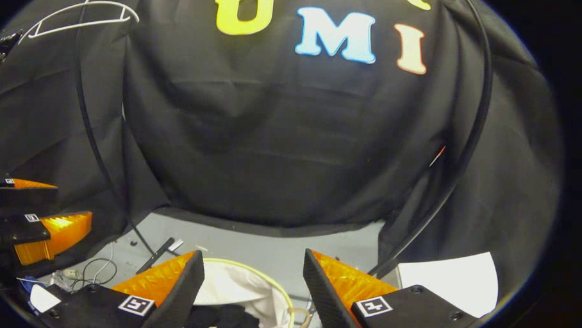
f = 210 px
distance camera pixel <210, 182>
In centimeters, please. I'd estimate 101 centimeters.
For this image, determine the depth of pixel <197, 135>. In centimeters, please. Maybe 88 centimeters.
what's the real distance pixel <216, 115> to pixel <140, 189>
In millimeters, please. Looks like 679 millimeters.
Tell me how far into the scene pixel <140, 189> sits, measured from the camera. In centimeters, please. 94 centimeters.
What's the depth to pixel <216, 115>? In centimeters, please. Maybe 85 centimeters.
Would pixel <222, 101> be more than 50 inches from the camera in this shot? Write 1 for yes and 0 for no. 0
